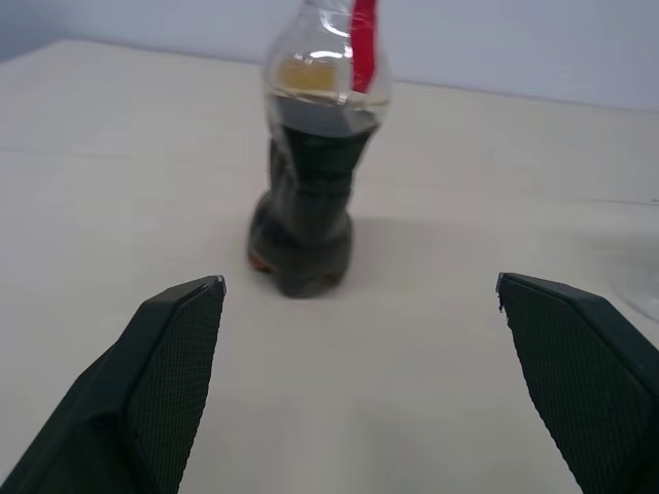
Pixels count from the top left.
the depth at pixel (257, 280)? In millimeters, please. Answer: Depth: 225 millimeters.
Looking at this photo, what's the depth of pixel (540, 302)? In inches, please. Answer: Estimated at 3.3 inches.
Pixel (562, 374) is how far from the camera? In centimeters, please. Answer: Roughly 7.5 centimeters.
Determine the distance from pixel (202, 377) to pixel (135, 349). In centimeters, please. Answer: Straight line: 2.4 centimeters.
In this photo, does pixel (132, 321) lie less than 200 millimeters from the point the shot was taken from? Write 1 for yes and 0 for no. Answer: 1
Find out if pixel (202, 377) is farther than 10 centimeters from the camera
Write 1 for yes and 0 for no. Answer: 0
